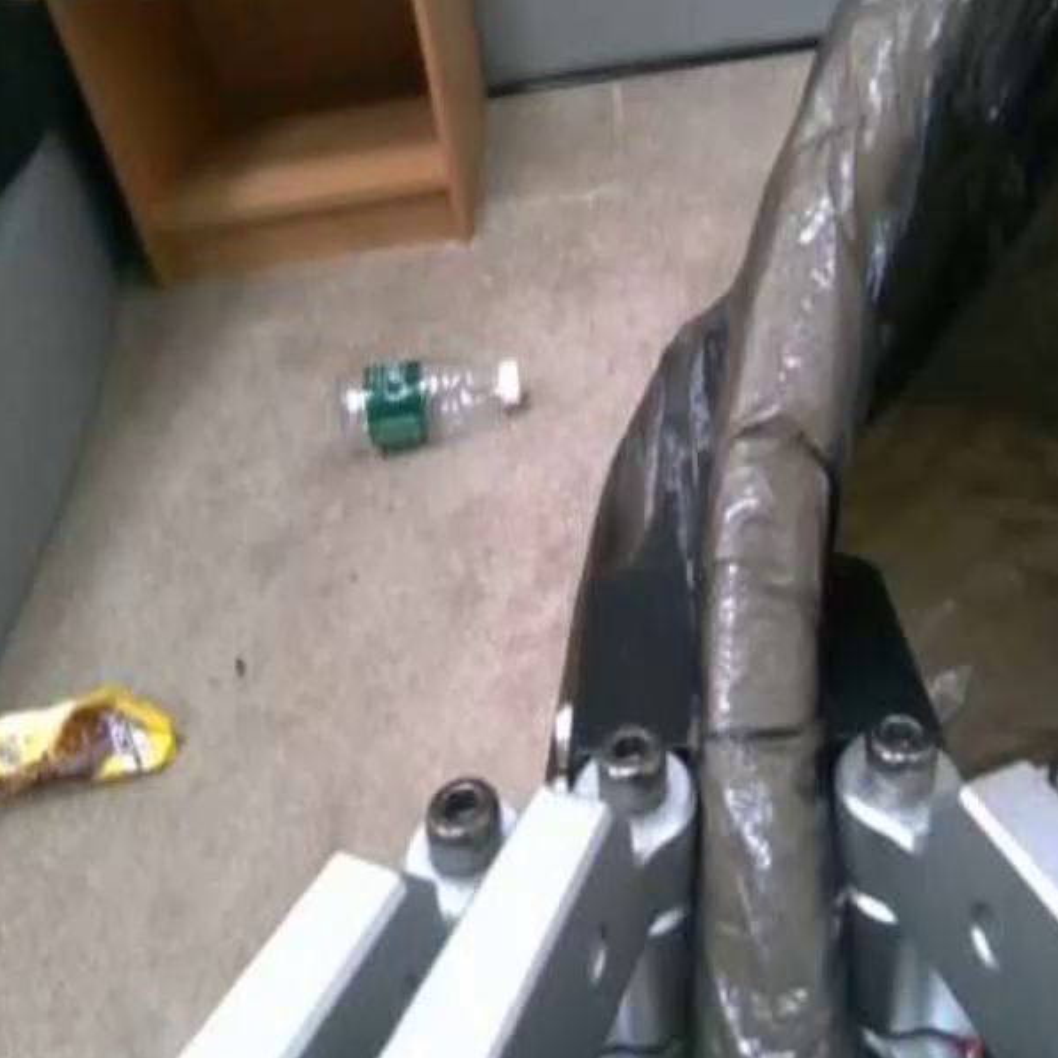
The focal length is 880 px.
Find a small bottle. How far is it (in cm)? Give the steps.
Pixel: (405, 405)
Endpoints: (339, 412), (522, 392)
Span in the image = sqrt((522 - 339)^2 + (412 - 392)^2) = 184 px
Real span ≈ 17.3 cm
Distance from the camera = focal length * real span / span in the image = 880 * 17.3 / 184 = 82.7 cm
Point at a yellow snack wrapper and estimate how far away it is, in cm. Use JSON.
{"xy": [96, 737], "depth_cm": 66.5}
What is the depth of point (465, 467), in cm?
84.0
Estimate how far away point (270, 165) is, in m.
1.097
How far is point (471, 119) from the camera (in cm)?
111.7
